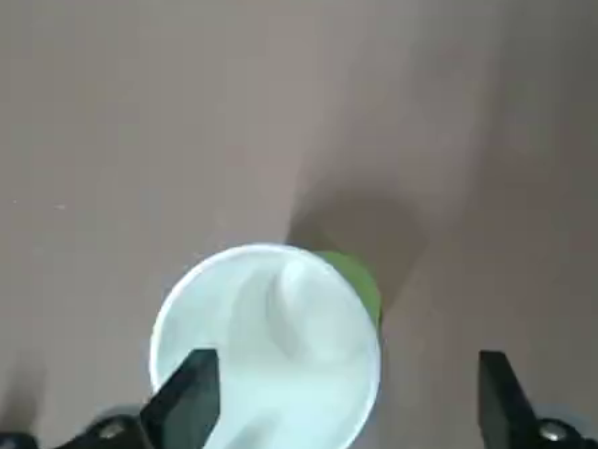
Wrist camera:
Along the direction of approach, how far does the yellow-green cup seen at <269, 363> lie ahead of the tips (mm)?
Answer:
62 mm
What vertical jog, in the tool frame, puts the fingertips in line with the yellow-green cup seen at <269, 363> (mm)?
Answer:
29 mm down
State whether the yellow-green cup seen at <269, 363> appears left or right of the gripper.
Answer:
left
